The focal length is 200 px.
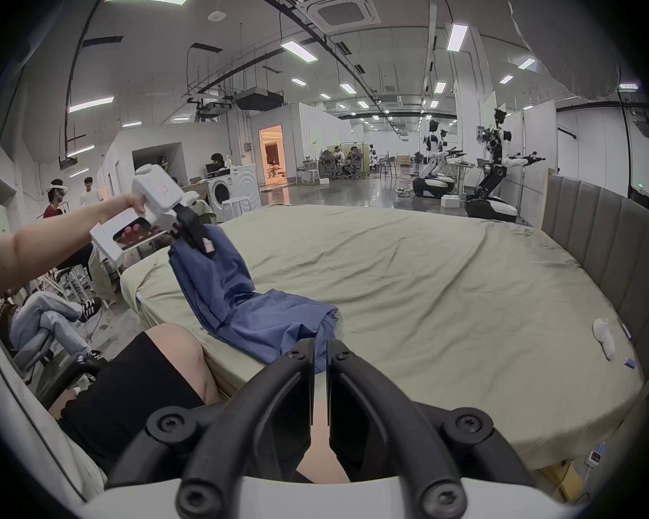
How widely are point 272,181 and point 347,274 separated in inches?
305.99

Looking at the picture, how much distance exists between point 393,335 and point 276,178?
799.3 cm

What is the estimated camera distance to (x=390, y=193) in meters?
4.18

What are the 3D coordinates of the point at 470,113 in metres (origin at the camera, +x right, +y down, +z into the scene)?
(4.043, -3.985, 3.708)

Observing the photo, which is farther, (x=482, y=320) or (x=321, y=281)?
(x=321, y=281)

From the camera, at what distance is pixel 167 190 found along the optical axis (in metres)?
0.29

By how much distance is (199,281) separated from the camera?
34.2 cm

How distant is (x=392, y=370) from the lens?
278mm

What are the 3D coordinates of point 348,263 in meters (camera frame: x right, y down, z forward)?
(0.071, 0.011, 0.597)

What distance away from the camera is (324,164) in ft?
22.14

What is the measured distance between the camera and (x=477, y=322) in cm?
33.1

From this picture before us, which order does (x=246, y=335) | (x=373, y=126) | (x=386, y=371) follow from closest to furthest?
(x=386, y=371) → (x=246, y=335) → (x=373, y=126)

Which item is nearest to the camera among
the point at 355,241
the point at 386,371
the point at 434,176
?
the point at 386,371

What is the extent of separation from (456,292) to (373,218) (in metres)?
0.63

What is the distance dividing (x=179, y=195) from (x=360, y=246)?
555mm

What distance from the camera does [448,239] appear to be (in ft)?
2.32

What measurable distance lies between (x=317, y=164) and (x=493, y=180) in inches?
232.19

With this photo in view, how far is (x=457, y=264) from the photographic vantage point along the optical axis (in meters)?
0.54

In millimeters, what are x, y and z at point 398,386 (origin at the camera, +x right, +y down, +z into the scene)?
(109, 185, 251)

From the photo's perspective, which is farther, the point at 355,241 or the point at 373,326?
the point at 355,241

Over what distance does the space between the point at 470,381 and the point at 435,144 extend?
13.675 ft

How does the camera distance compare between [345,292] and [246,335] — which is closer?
[246,335]

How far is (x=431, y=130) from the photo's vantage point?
3128mm
